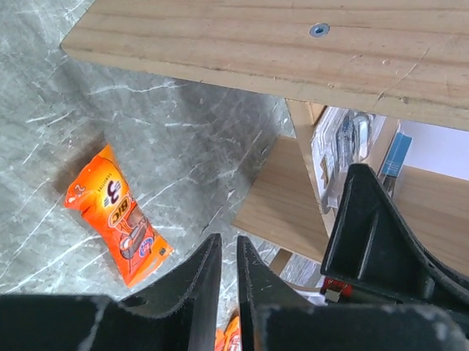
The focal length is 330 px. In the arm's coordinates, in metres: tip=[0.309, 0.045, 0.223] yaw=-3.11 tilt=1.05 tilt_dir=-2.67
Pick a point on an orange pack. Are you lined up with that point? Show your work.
Orange pack: pixel (101, 194)
Spot straight below the gripper: (3, 152)
Error right in the image: about 0.050 m
Error up in the image: about -0.050 m
Image right, in the arm's axes = (cos(yaw), sin(yaw)) = (cos(-3.11), sin(-3.11)) = (-1.000, -0.032)
Image up, in the arm's axes = (-sin(yaw), cos(yaw)) = (0.032, -1.000)
Move = error right * image right + error up * image up = 0.050 * (-1.000, -0.032) + (-0.050) * (0.032, -1.000) = (-0.052, 0.048) m
New position = tip + move = (0.309, 0.045) + (-0.052, 0.048) = (0.257, 0.093) m
Distance to move = sqrt((-0.052)^2 + 0.048^2) = 0.071 m
Lined up (within 0.02 m)? 0.071 >= 0.02, so no
